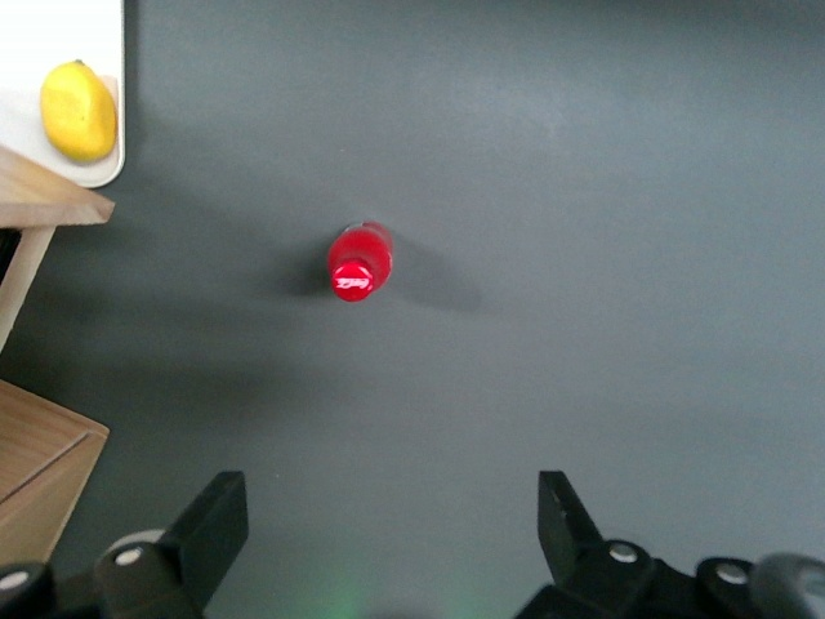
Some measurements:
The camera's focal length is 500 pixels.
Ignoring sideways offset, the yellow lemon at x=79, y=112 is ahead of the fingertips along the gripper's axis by 294 millimetres.
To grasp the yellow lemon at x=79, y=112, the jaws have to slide left.
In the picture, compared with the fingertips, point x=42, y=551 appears lower.
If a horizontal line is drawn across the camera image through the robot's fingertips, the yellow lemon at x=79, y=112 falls above it.
